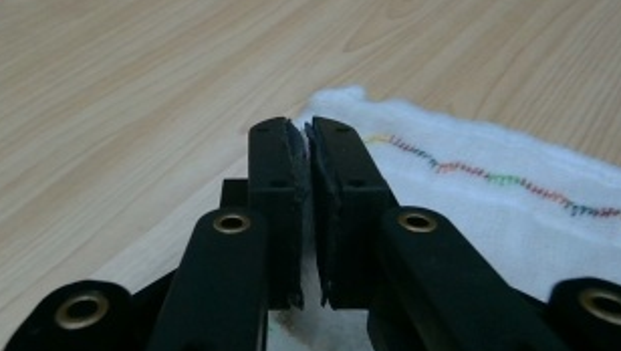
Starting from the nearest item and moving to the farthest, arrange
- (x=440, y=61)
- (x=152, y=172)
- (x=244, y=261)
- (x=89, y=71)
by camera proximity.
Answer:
(x=244, y=261) → (x=152, y=172) → (x=89, y=71) → (x=440, y=61)

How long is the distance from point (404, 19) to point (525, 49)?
6.6 cm

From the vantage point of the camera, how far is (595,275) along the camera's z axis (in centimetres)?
17.4

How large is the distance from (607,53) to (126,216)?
0.856 ft

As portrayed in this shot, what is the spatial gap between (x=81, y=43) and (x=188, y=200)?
119 millimetres

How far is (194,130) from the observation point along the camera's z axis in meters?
0.202

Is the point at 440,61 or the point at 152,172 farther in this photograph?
the point at 440,61

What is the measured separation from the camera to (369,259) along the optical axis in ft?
0.283

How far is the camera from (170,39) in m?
0.232

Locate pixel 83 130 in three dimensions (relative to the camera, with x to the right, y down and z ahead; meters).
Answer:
(-0.107, -0.021, 0.197)

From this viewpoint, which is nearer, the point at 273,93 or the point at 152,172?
the point at 152,172

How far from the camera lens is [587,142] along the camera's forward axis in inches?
8.46

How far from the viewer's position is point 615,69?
242 mm

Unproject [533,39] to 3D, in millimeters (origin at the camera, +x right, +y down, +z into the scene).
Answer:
(122, -75, 251)

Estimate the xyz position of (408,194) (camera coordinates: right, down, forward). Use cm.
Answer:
(4.1, 0.8, 19.1)

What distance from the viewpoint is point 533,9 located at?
0.265 metres

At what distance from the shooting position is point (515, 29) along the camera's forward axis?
10.04 inches

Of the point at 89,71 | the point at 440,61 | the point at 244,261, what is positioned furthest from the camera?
the point at 440,61

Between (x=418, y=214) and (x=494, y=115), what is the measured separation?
15.9 cm

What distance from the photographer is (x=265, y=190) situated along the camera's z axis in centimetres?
8.1

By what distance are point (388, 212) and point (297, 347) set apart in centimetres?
9.1

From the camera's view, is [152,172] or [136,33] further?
[136,33]

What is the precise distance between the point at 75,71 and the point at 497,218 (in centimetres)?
21.3
